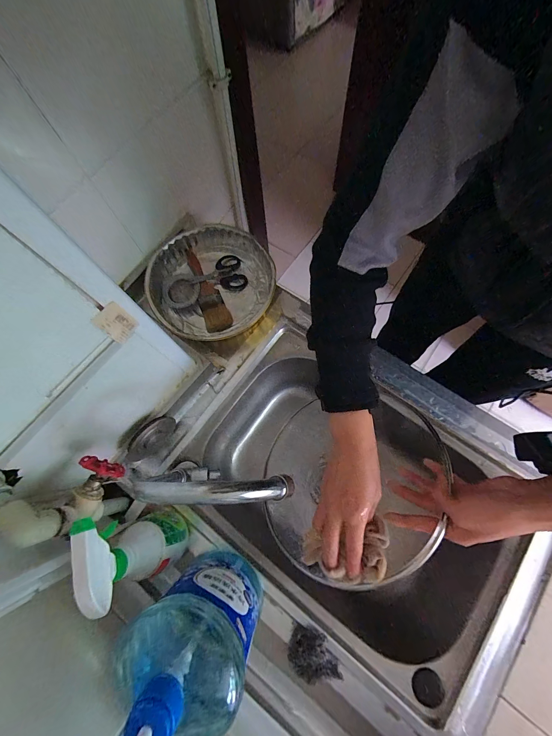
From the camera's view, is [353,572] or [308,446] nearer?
[353,572]

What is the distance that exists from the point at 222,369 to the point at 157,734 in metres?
0.42

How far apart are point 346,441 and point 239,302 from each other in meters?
0.37

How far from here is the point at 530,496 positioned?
0.29 meters

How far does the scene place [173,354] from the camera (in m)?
0.42

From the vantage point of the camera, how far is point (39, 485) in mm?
352

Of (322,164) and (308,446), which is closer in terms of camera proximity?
(308,446)

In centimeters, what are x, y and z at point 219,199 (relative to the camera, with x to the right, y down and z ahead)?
(-14.0, -41.6, 71.2)

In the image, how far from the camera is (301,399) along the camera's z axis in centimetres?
67.4

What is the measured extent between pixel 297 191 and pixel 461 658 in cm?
101.1

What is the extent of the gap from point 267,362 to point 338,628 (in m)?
0.41

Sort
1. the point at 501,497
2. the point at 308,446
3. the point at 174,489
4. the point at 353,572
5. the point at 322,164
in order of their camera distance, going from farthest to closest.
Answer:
1. the point at 322,164
2. the point at 308,446
3. the point at 353,572
4. the point at 501,497
5. the point at 174,489

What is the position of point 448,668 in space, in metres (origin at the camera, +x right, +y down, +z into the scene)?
(0.233, 0.406, 0.389)

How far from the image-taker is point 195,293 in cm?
57.9

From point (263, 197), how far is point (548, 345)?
71.1cm

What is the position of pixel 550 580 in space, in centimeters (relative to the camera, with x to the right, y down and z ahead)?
(38.9, 30.1, 40.8)

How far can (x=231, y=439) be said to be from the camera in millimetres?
622

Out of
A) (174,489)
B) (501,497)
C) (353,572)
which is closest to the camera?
(174,489)

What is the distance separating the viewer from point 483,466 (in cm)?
46.9

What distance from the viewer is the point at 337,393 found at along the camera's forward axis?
522 mm

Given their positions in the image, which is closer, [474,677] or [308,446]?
[474,677]

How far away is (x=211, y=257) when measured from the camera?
0.62 m

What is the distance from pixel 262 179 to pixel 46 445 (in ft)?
2.41
